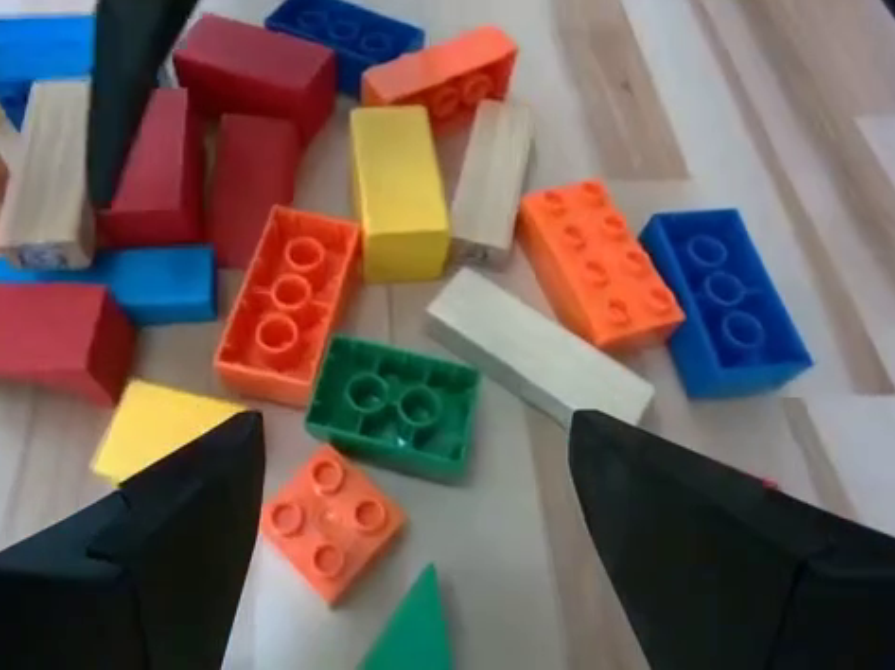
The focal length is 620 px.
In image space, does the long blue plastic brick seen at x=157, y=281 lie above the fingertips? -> Yes
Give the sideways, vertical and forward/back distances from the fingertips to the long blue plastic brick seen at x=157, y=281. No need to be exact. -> Left: 8 cm, up: 0 cm and forward: 11 cm
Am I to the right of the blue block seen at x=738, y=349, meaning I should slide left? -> No
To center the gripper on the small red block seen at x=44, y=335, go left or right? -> Left
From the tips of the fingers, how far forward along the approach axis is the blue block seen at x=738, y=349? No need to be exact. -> 9 cm
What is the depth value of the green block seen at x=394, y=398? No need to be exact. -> 19 cm
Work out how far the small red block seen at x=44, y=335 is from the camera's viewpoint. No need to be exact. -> 18 cm
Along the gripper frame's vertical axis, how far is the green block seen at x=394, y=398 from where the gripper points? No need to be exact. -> Down: 3 cm
